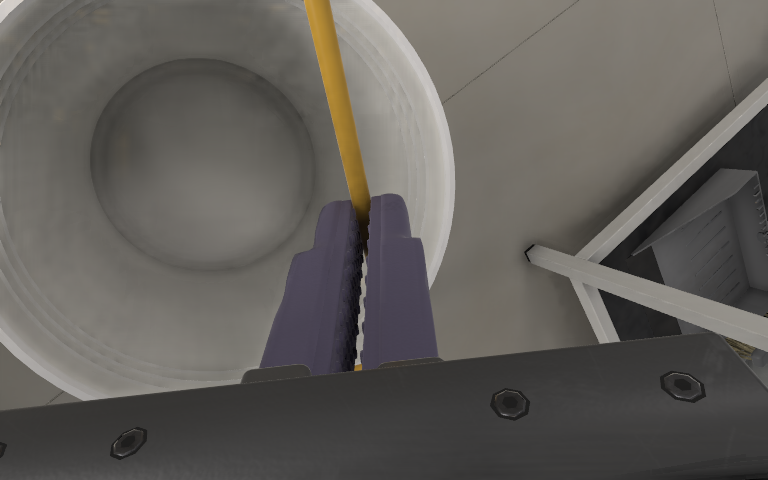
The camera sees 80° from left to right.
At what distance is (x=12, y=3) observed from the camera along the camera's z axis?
0.200 metres

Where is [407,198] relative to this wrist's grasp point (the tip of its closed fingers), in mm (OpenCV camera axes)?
(24, -27, 204)

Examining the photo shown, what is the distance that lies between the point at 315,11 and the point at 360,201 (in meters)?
0.054

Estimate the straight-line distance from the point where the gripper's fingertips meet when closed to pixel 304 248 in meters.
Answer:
0.338

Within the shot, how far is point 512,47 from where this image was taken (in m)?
0.606

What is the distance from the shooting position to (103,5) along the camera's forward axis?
0.835ft

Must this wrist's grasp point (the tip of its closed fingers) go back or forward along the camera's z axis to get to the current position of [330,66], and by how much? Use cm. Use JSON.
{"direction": "back", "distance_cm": 3.7}

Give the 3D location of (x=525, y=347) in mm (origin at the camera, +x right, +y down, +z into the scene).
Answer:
(225, 171, 735)

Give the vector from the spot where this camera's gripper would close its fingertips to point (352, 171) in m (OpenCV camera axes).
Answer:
(-0.004, -0.015, -0.018)

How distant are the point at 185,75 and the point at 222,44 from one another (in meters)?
0.078

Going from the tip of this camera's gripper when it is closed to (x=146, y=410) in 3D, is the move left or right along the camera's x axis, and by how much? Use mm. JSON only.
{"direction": "left", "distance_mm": 28}

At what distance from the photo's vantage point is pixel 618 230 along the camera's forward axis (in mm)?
620

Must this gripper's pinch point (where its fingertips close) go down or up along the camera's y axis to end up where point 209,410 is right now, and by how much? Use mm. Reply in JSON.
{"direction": "down", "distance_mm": 29}

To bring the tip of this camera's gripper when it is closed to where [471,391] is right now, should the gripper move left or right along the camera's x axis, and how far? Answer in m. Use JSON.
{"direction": "right", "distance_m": 0.017}

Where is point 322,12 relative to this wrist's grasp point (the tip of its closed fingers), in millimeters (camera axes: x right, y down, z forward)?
(-9, -48, -44)

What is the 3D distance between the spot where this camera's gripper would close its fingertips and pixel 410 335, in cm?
6.9

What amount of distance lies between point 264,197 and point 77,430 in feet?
1.516

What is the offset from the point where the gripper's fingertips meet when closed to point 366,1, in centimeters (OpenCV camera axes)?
(-0.4, -13.0, 11.0)

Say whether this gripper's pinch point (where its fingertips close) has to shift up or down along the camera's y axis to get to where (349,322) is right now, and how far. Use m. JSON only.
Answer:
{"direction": "down", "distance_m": 0.025}

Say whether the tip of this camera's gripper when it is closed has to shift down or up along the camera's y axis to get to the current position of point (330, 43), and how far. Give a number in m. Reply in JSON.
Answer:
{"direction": "up", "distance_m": 0.043}
